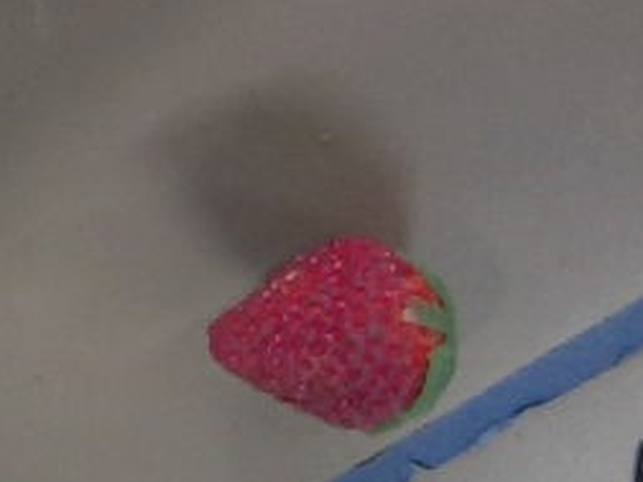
The depth of the strawberry is 7 in.
